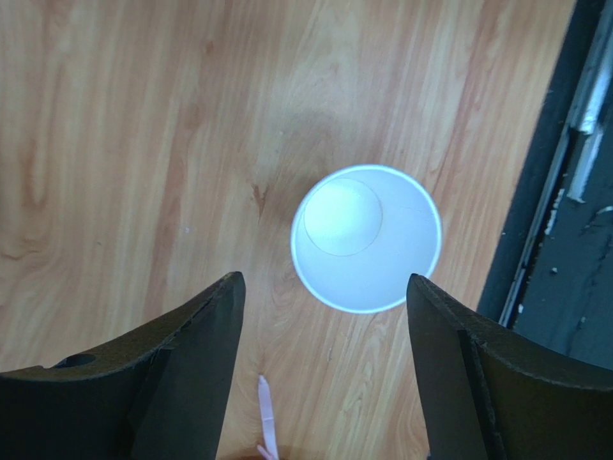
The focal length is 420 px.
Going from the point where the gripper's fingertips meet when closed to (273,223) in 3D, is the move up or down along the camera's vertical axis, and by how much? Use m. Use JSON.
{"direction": "up", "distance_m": 0.025}

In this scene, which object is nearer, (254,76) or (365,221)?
(254,76)

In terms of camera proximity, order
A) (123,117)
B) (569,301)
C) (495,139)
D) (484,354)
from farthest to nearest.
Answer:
(569,301)
(495,139)
(123,117)
(484,354)

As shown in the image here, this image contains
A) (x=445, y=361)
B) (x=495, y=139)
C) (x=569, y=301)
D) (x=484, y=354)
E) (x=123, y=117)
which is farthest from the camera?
(x=569, y=301)

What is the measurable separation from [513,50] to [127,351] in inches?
13.66

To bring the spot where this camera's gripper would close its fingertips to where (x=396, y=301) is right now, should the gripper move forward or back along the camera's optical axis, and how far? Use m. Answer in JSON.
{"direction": "forward", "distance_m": 0.097}

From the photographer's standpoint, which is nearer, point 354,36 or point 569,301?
point 354,36

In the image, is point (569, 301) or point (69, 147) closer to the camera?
point (69, 147)

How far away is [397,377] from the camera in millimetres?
361

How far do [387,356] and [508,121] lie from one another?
0.22m

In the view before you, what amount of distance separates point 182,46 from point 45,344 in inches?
9.76

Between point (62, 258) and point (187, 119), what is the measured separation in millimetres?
140

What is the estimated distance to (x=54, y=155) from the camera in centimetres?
30.2

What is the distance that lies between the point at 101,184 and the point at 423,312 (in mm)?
269

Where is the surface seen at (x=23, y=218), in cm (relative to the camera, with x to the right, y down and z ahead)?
(-20.4, -0.8, 30.9)

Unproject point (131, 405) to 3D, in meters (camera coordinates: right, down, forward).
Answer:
(-0.027, 0.027, 0.066)

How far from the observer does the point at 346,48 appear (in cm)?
30.5

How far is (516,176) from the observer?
335mm

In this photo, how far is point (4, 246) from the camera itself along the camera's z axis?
31.1cm

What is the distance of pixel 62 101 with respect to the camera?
0.30 m

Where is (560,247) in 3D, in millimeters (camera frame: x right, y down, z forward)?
(223, 15, 349)

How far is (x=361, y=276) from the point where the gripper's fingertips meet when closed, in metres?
0.14

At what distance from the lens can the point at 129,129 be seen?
0.30 meters

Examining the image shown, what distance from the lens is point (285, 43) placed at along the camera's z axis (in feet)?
0.99

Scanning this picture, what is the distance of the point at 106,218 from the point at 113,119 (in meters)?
0.07

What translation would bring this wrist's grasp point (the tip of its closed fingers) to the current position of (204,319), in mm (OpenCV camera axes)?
(-32, 1, -47)

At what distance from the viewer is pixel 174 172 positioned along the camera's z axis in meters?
0.31
